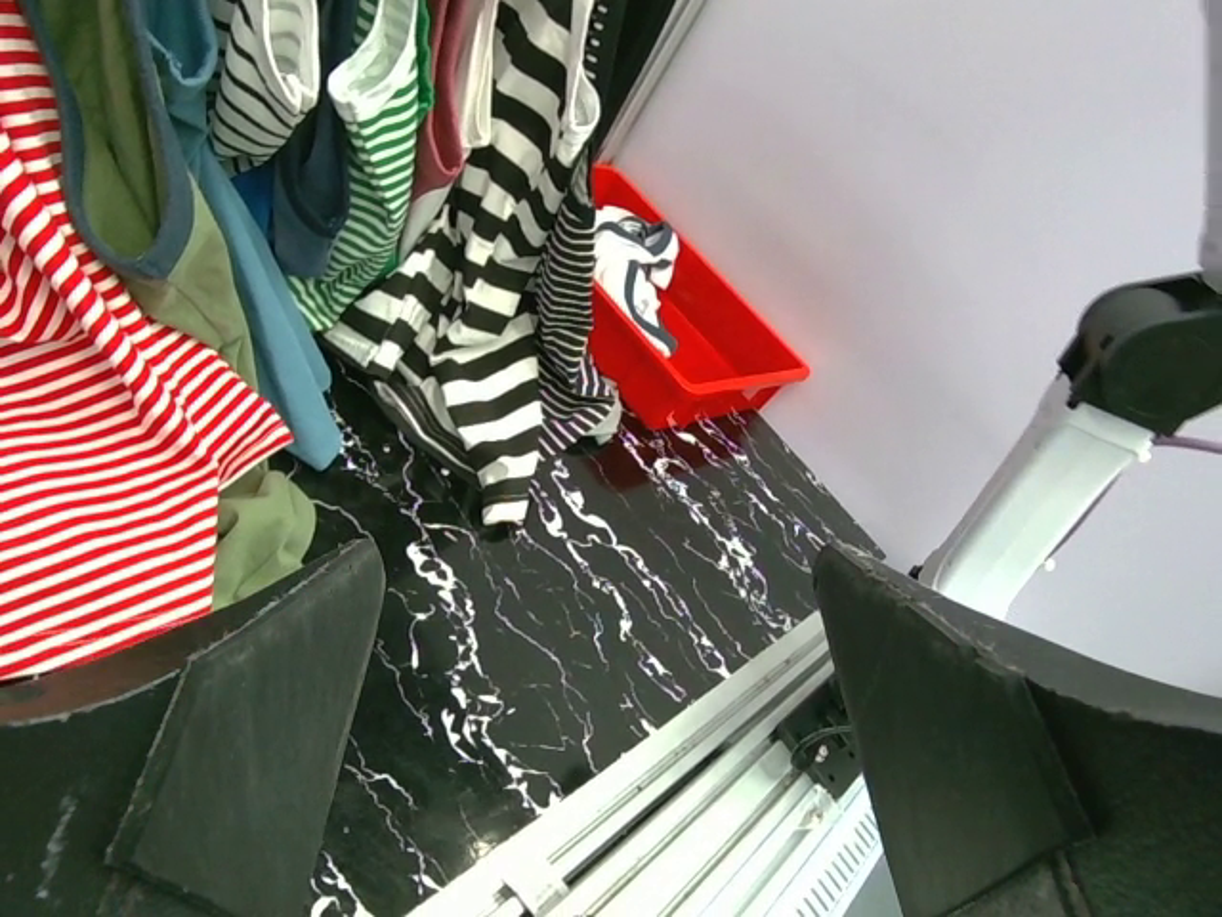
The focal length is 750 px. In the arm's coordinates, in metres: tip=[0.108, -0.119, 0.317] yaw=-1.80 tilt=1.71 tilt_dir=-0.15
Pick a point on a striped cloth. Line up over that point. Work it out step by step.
Striped cloth: at (128, 421)
Where the gripper would land: below the image
Error right in the image: about -0.153 m
Error up in the image: about 0.194 m
Image right, in the arm's axes = (cos(yaw), sin(yaw)) = (cos(-1.80), sin(-1.80)) = (-0.227, -0.974)
Image up, in the arm's axes = (-sin(yaw), cos(yaw)) = (0.974, -0.227)
Move = error right * image right + error up * image up = -0.153 * (-0.227, -0.974) + 0.194 * (0.974, -0.227) = (0.224, 0.105) m
New position = tip + move = (0.108, -0.119) + (0.224, 0.105) = (0.332, -0.014) m
Length of the move = sqrt(0.224^2 + 0.105^2) = 0.247 m
Lined up before moving (within 0.02 m)? 0.247 >= 0.02, so no
